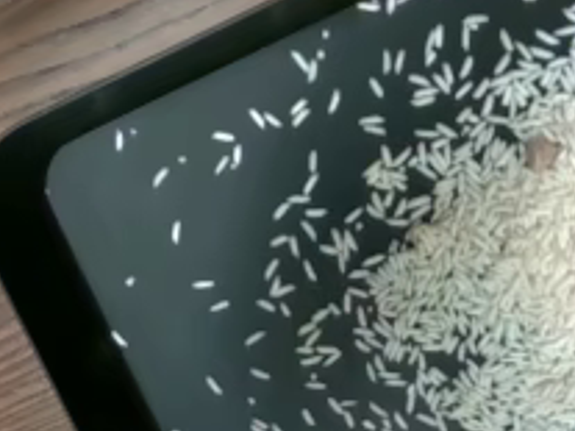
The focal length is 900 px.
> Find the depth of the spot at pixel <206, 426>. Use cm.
29.0cm
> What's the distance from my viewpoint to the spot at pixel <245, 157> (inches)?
10.8in
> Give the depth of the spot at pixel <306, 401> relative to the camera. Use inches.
11.4in
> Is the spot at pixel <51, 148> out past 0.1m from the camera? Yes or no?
yes
